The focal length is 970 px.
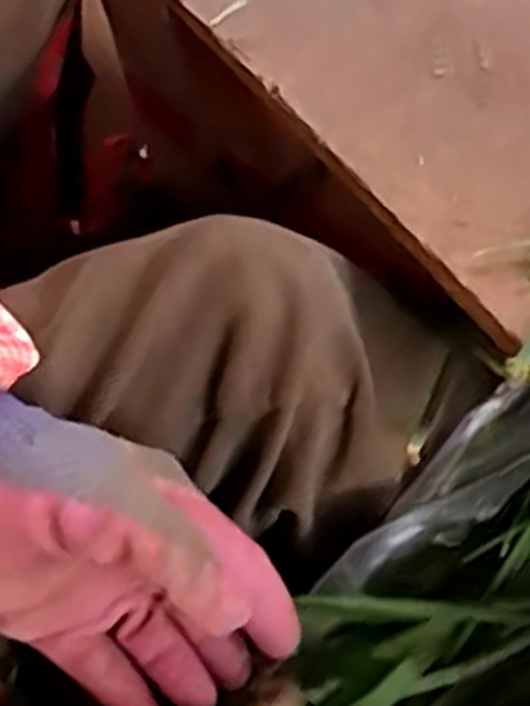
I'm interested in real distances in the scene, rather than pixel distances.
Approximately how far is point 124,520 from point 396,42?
0.272 m

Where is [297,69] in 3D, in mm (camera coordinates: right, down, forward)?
(15, -132, 446)

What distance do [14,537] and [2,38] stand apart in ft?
1.072

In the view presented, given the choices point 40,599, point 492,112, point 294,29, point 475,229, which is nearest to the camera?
point 40,599

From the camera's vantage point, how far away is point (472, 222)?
1.251 feet

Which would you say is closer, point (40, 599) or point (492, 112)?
point (40, 599)

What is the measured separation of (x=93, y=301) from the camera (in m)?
0.384

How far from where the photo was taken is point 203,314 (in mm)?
376

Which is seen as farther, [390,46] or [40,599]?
[390,46]

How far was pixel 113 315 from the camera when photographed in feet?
1.254

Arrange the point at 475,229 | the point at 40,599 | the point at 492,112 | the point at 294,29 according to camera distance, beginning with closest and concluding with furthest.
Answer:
1. the point at 40,599
2. the point at 475,229
3. the point at 492,112
4. the point at 294,29

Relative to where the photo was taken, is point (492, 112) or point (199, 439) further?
point (492, 112)

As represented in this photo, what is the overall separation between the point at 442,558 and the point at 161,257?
18.2cm

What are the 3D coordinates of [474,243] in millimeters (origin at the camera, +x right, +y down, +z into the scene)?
(82, -43, 375)

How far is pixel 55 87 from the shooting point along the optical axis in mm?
715

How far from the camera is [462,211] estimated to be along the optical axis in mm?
386

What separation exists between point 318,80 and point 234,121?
0.769 feet

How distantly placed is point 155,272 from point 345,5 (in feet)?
0.630

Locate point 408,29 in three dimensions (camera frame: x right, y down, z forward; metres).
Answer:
(0.069, -0.156, 0.461)

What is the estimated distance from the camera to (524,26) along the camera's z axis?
458mm

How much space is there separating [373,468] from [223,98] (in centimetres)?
34.1

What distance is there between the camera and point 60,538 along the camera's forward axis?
30.7cm

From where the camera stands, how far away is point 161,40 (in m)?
0.707
